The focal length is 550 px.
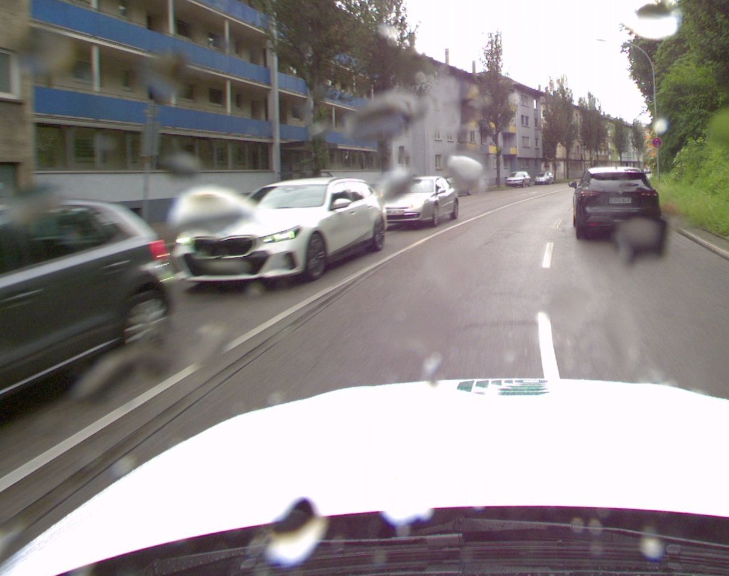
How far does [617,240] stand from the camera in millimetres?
10693

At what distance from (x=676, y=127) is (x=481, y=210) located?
19.6 m

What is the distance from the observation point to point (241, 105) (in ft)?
93.6

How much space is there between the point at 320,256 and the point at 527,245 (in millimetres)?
4593

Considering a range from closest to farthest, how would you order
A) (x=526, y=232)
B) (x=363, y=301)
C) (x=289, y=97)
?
(x=363, y=301)
(x=526, y=232)
(x=289, y=97)

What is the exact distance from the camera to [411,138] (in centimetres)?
4898

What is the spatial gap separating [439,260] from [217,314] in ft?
12.0

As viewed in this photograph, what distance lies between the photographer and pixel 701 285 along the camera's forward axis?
22.1ft

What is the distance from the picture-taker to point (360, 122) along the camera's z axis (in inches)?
1646

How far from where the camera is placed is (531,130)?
69526mm

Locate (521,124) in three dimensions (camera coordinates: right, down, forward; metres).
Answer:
(19.65, -19.95, 65.84)

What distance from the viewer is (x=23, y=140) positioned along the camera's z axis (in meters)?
15.6

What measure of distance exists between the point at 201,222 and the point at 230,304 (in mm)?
1295

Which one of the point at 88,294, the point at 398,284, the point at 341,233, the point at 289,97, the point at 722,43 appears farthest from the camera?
the point at 289,97

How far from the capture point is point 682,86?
102 feet

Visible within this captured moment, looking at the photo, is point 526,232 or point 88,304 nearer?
point 88,304

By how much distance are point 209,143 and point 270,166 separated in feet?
22.8

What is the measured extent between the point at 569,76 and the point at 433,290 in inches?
2898

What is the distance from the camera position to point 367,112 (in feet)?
130

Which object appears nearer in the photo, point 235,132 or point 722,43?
point 722,43

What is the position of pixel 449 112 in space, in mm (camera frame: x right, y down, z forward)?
(8223, -16708, 52122)

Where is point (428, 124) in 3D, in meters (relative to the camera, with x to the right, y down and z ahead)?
(5.78, -14.41, 48.77)

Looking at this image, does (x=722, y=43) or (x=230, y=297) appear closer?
(x=230, y=297)
